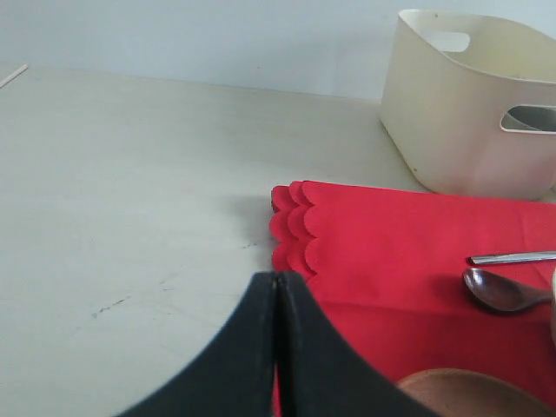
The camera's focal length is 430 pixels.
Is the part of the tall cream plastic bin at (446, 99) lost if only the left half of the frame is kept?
yes
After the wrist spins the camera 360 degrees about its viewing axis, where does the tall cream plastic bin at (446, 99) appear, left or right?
right
